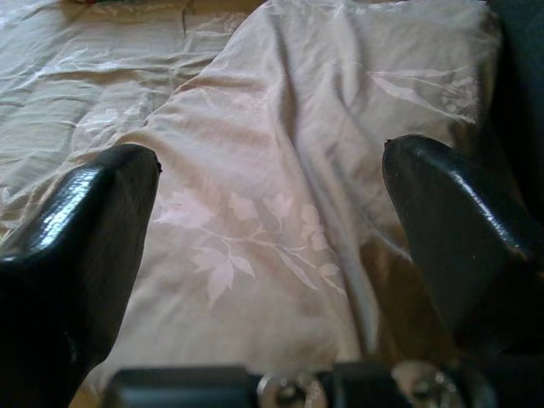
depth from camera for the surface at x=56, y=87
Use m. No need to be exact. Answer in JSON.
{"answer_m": 0.65}
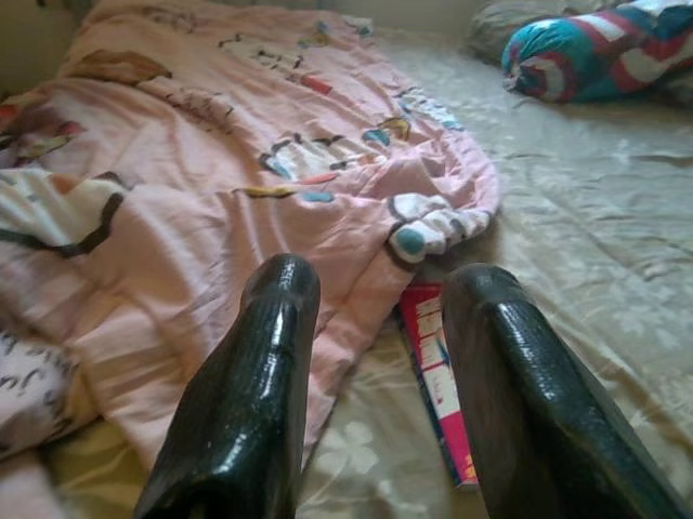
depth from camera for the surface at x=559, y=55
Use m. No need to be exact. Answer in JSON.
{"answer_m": 1.02}
